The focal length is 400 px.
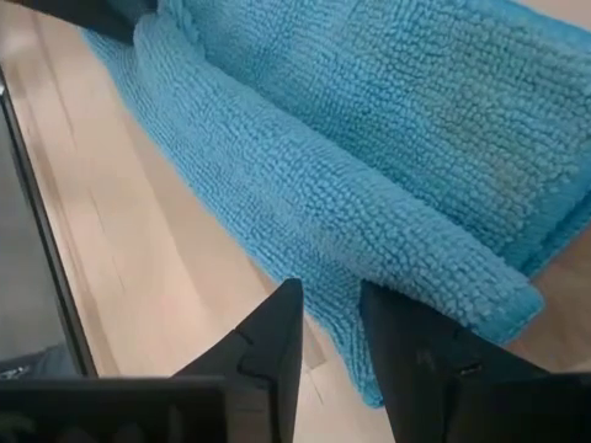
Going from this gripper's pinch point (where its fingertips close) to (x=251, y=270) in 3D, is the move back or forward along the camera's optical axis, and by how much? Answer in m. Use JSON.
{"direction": "forward", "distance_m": 0.031}

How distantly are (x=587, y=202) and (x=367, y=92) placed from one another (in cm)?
6.2

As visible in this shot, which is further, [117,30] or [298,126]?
[117,30]

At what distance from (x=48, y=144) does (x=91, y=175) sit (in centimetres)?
5.0

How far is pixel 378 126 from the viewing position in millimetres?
116

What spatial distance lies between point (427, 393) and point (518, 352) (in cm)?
4.1

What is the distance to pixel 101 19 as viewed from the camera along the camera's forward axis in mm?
156

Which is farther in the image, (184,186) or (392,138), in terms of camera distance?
(184,186)

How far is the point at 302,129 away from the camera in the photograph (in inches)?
4.71

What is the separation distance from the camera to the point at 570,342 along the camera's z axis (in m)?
0.089

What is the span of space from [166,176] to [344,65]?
8.5 centimetres

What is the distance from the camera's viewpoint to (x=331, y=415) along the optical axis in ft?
0.397

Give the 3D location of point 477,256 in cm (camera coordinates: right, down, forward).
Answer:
(4.0, 0.8, 8.7)

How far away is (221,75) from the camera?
140 millimetres

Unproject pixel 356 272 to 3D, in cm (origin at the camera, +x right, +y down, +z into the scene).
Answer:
(1.6, 1.3, 10.5)

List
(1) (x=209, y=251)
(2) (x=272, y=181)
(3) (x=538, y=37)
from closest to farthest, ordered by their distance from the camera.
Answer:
(3) (x=538, y=37) → (2) (x=272, y=181) → (1) (x=209, y=251)

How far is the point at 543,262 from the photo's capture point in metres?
0.091

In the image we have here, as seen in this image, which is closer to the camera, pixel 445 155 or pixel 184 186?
pixel 445 155

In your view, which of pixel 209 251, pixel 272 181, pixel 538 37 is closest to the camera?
pixel 538 37

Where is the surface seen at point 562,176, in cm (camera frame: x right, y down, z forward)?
(5.9, -1.0, 8.8)

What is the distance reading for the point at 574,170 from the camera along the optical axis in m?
0.086

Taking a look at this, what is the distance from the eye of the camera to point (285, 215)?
0.118 metres

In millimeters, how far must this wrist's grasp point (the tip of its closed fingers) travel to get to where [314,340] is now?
24

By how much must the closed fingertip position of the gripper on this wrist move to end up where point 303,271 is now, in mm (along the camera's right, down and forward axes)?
(-8, -4, 10)

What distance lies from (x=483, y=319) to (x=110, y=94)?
181 millimetres

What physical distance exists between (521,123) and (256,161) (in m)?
0.070

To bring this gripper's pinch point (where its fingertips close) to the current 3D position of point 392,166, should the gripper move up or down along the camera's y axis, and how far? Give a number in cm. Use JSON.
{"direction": "up", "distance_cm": 3.4}
